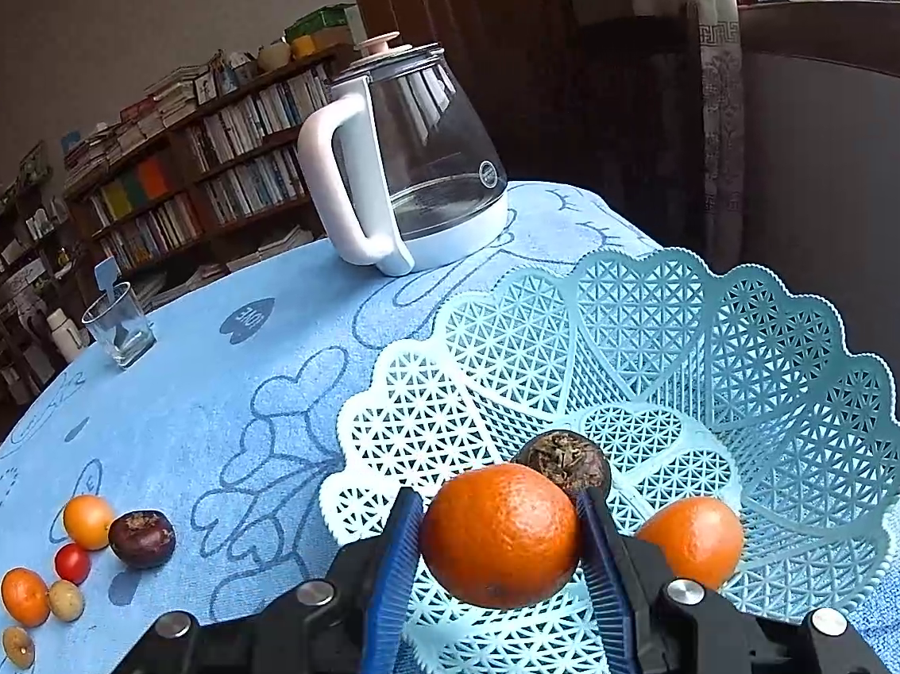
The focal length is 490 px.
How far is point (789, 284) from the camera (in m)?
0.921
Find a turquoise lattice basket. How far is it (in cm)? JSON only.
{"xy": [724, 387], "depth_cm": 21.6}
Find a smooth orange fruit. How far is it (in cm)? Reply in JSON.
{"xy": [499, 526], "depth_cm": 10.3}
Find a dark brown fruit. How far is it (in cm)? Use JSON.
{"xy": [141, 537], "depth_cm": 20.6}
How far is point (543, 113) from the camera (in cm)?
172.9
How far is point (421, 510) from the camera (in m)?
0.117
